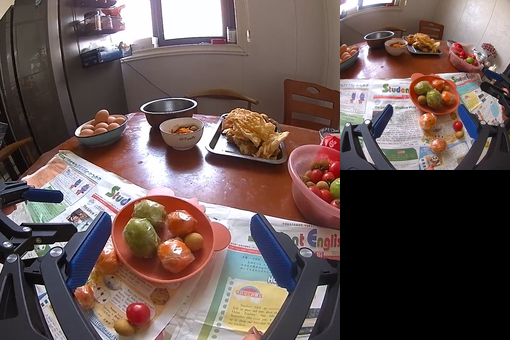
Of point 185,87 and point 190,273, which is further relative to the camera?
point 185,87

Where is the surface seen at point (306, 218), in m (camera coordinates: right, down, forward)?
(0.233, 0.085, 0.237)

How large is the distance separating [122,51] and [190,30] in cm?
52.1

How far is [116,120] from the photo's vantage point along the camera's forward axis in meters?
0.565

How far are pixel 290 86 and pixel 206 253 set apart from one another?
104.6 centimetres

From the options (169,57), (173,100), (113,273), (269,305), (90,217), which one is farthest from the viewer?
(169,57)

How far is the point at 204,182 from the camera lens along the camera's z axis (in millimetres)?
356

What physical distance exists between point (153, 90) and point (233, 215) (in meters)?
1.193

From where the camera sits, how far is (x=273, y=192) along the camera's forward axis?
12.08 inches

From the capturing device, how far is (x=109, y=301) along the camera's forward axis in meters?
0.178

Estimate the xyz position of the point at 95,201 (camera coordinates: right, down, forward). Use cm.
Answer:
(-14.6, 6.2, 32.8)

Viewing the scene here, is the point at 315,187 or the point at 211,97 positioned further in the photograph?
the point at 211,97

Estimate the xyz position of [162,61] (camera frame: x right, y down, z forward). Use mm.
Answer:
(-66, -761, 1112)

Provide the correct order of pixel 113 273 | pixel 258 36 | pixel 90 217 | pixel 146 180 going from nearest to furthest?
pixel 113 273 < pixel 90 217 < pixel 146 180 < pixel 258 36

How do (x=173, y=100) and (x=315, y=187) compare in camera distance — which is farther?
(x=173, y=100)

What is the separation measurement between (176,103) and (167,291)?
0.606 m

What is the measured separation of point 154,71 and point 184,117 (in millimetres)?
867

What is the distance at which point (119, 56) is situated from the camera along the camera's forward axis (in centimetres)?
91.3

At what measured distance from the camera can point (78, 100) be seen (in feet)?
2.831

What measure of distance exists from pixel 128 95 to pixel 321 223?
4.586 ft

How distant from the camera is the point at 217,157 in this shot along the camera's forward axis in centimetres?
42.3

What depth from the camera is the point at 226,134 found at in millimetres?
469

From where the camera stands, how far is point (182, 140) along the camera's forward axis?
1.385 ft
